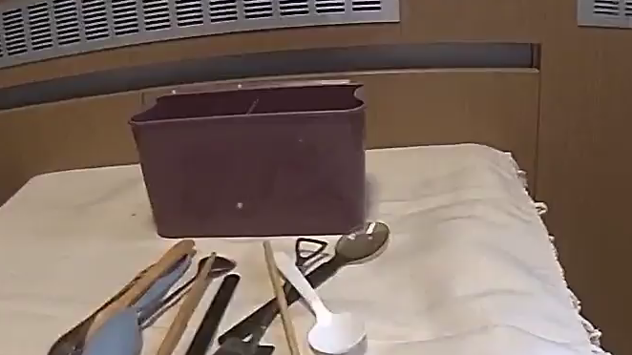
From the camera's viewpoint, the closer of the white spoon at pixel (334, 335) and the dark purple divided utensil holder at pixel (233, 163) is the white spoon.
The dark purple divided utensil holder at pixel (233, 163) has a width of 0.178 m.
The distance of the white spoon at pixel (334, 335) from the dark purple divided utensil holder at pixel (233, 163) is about 0.173 m.
